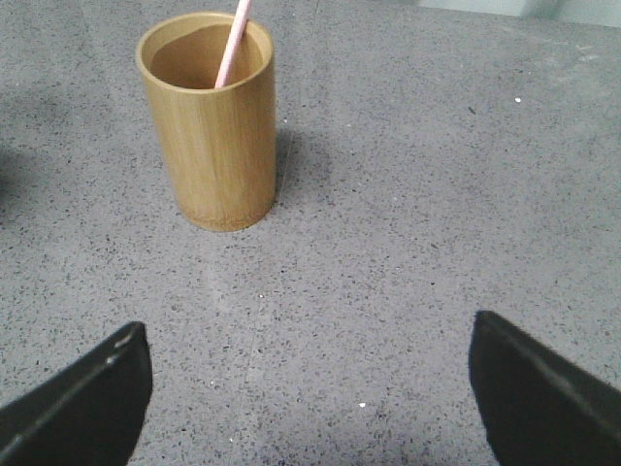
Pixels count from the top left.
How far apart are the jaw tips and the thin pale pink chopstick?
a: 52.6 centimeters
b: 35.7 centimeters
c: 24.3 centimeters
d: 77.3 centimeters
c
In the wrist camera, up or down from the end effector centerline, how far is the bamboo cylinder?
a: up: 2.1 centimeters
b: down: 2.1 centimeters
a
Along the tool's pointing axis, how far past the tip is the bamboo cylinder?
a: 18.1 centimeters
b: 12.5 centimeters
a
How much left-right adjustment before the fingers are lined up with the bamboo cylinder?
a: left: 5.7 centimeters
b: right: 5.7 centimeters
a
